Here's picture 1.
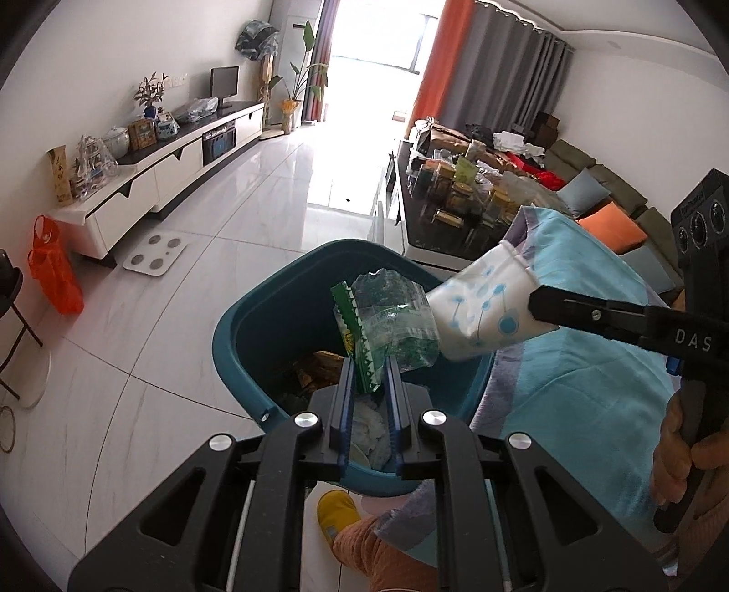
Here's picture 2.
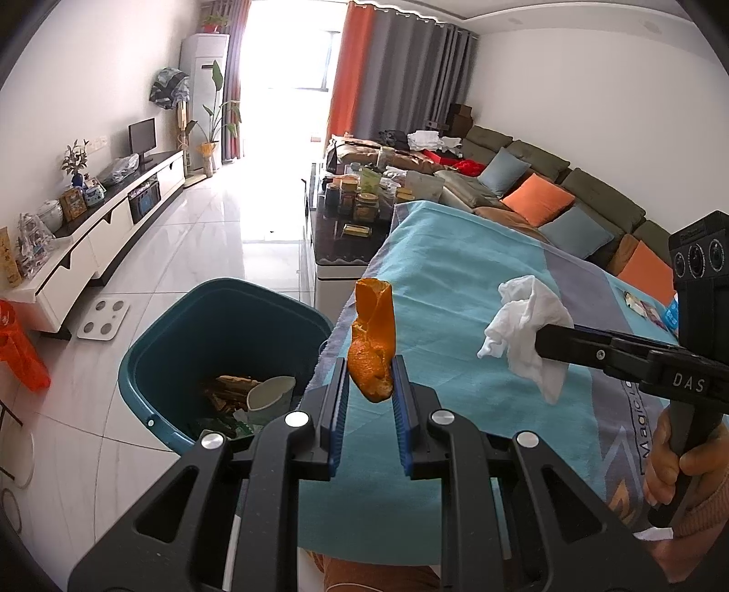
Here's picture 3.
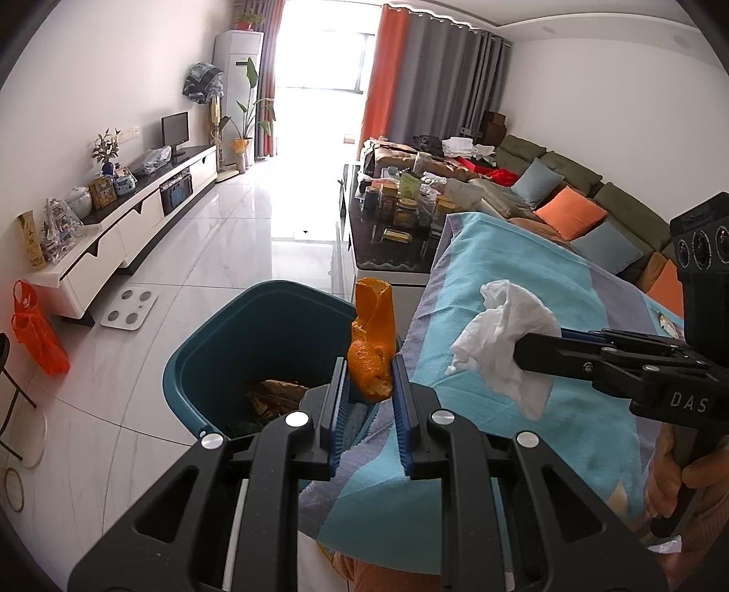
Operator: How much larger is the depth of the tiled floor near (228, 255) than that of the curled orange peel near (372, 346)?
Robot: 1.368 metres
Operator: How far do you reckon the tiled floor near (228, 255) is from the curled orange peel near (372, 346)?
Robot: 1.607 metres
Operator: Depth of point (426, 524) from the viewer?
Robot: 0.107 metres
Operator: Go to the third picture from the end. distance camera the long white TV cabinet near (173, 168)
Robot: 1.158 metres
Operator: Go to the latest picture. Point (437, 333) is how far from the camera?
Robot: 0.222 metres
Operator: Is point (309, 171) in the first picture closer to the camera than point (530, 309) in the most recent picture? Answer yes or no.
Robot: no
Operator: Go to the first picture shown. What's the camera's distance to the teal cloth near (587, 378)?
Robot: 0.152 metres
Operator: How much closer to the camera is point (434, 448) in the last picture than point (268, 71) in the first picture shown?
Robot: 1.979 metres
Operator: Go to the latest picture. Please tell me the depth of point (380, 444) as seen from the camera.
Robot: 0.153 metres
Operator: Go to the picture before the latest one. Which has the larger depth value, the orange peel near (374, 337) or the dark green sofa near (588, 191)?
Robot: the dark green sofa
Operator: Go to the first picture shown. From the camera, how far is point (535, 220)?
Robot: 0.399 metres
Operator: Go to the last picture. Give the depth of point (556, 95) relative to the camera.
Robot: 1.850 metres
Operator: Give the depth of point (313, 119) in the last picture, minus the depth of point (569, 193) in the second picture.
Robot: 1.719 metres
